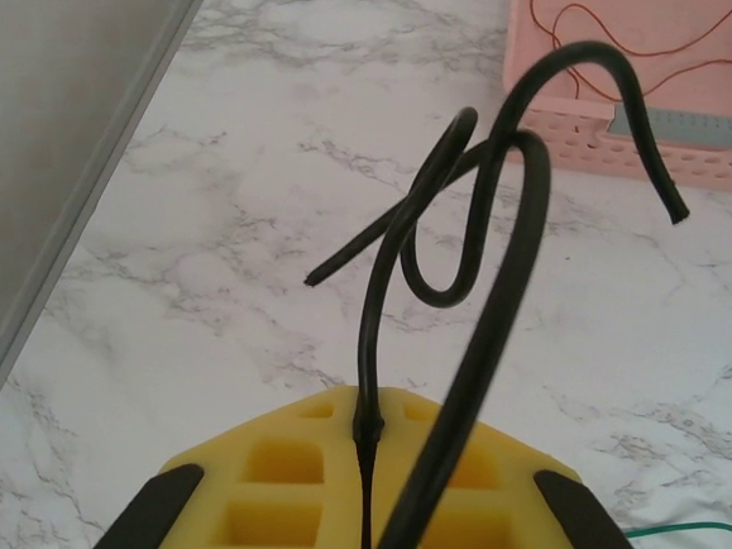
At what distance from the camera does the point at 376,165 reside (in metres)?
0.377

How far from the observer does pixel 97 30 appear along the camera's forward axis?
0.419 metres

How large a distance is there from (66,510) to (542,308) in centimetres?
33.0

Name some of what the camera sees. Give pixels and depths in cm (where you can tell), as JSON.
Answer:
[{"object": "dark cable", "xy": [525, 214]}, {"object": "table", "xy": [215, 252], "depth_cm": 36.1}, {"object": "pink basket", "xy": [721, 163], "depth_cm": 31.0}]

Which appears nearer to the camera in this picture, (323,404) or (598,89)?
(323,404)

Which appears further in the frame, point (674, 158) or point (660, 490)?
point (674, 158)

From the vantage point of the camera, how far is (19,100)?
1.199 feet

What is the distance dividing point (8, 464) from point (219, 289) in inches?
6.86

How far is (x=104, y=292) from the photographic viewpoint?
356 millimetres

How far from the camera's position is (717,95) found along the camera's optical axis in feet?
1.212

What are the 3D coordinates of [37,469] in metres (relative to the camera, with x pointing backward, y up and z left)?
(-0.317, -0.126, 0.212)

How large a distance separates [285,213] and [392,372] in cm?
14.2

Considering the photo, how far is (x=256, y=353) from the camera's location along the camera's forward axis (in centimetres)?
33.3

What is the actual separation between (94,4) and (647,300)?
1.619 ft

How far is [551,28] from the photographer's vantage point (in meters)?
0.404

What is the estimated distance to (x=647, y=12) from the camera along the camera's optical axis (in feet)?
1.318

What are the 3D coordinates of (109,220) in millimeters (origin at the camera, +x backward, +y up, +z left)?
(-378, 42, 199)
